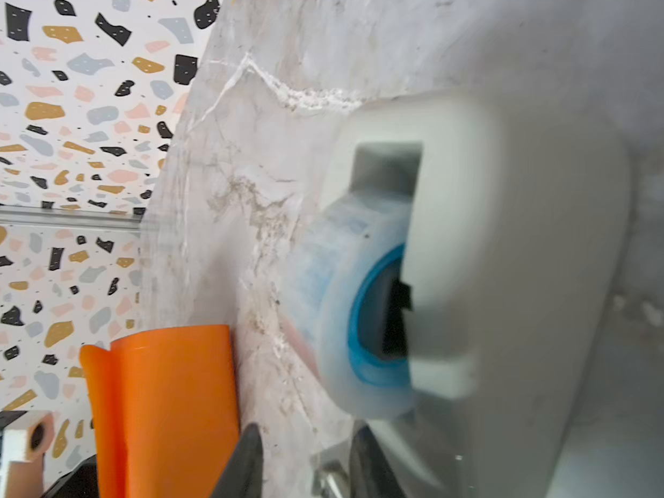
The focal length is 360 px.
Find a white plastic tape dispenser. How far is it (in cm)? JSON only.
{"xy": [454, 259], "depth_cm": 6.6}
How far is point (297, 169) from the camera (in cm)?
22.0
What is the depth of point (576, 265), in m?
0.077
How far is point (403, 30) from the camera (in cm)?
14.9
